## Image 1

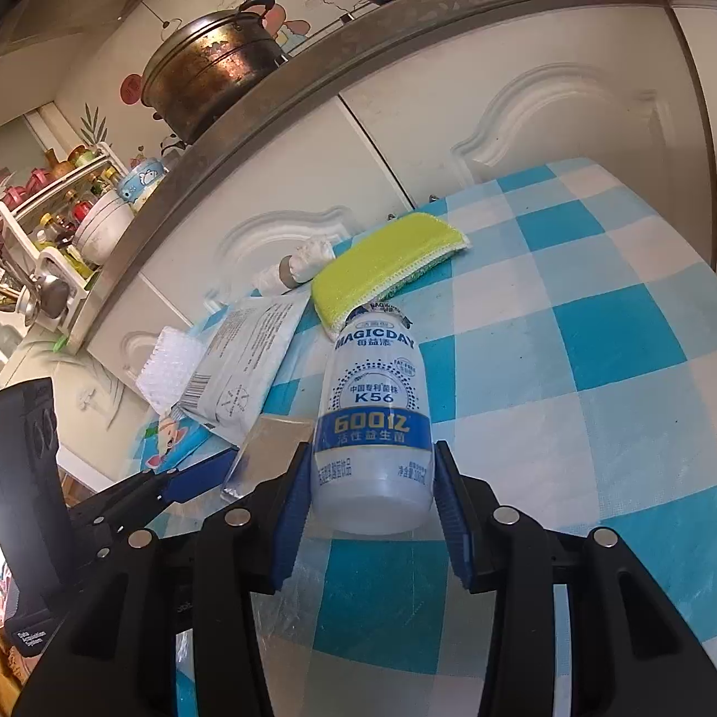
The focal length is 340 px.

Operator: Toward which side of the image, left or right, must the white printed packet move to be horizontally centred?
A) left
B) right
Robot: B
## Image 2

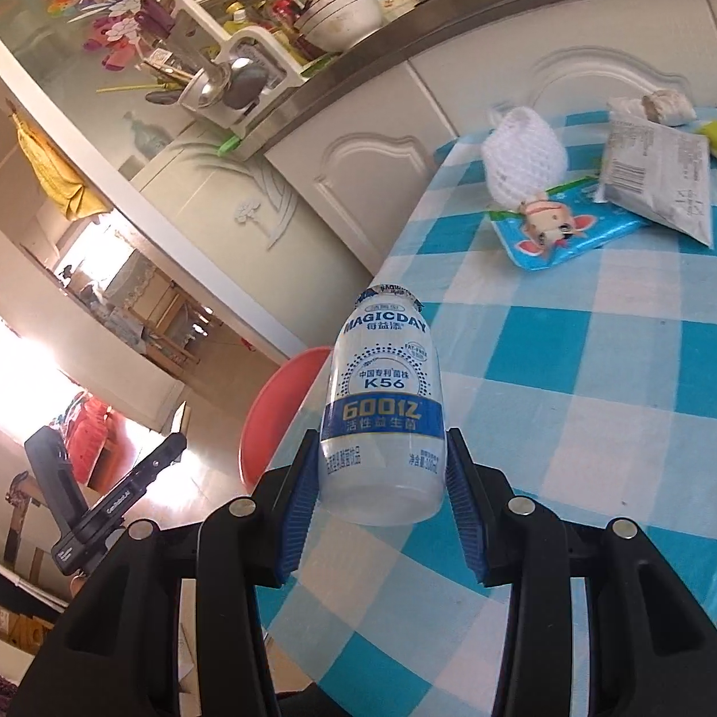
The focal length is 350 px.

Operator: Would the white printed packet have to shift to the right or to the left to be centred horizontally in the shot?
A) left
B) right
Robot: A
